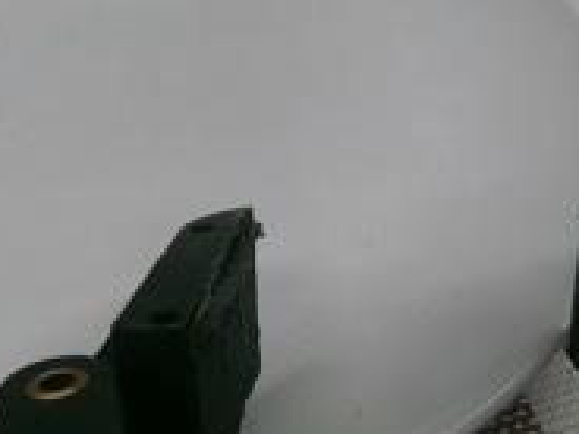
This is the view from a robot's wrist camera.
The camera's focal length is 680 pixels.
- Camera distance of the white plate located at x=77, y=130? Measure in mm. Answer in a sentence.
- The camera is separated from the white plate located at x=77, y=130 by 158 mm.
- How much distance separates the camera from the surface at x=470, y=127? Measure in mm. Answer in a sentence.
- From the viewpoint of this photo, the surface at x=470, y=127 is 152 mm away.
- What's the distance from my viewpoint to the surface at x=435, y=215? Measure in mm. Answer in a sentence.
- The surface at x=435, y=215 sits 137 mm from the camera.
- From where the camera stands, is the surface at x=237, y=290 or the surface at x=394, y=55 closer? Answer in a sentence.
- Comparing the surface at x=237, y=290 with the surface at x=394, y=55, the nearer to the camera is the surface at x=237, y=290.
- Is the surface at x=432, y=117 out past 200 mm from the camera? Yes or no?
- No
